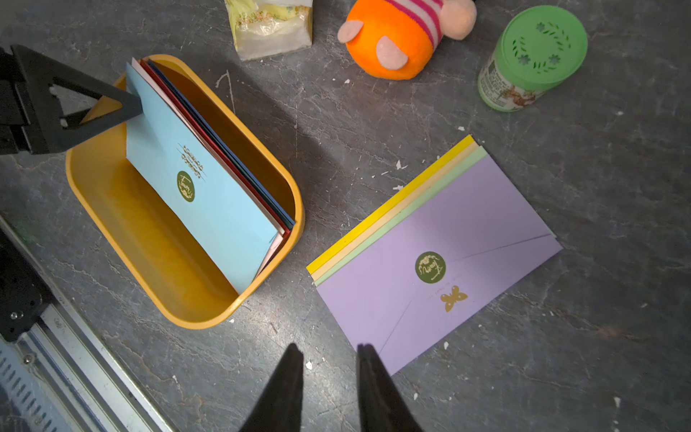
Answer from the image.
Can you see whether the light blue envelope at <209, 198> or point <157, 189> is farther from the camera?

Point <157, 189>, by depth.

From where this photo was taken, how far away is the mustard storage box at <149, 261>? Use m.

Estimated at 0.242m.

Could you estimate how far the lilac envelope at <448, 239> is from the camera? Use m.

The camera is 0.252m from the lilac envelope at <448, 239>.

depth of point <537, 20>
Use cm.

Maybe 21.3cm.

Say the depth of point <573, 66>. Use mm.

Maybe 206mm.

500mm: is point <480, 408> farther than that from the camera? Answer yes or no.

no

